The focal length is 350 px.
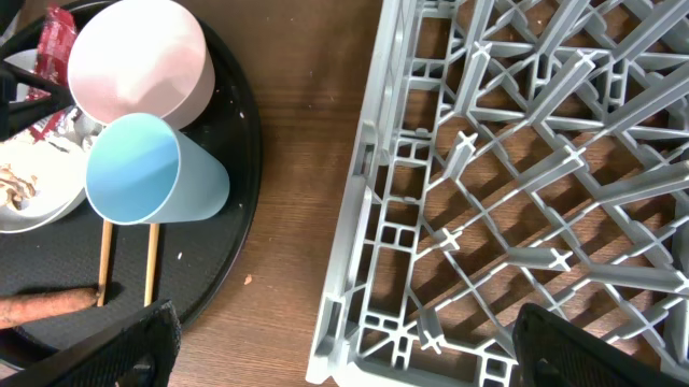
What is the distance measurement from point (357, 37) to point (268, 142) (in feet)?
0.41

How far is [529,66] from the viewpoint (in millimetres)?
266

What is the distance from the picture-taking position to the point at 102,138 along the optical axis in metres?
0.24

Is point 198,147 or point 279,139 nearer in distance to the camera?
point 198,147

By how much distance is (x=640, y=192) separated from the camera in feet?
0.64

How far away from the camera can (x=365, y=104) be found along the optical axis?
19.2cm

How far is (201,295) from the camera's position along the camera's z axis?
0.30 meters

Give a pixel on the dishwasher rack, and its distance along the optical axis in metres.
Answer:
(517, 161), 0.267 metres

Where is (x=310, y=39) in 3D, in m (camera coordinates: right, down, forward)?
(-0.029, -0.142, 0.323)

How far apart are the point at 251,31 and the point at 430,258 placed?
0.27 meters

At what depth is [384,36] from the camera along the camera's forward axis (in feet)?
0.65

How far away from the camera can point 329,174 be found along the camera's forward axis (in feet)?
0.97

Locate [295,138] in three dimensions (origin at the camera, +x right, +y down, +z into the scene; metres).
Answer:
(-0.040, -0.048, 0.309)

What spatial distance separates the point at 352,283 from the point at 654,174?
17.6 cm

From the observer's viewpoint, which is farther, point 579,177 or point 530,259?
point 579,177

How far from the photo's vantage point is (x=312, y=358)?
0.580 feet

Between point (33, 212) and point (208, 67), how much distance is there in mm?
236

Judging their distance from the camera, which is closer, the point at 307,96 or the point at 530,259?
the point at 530,259
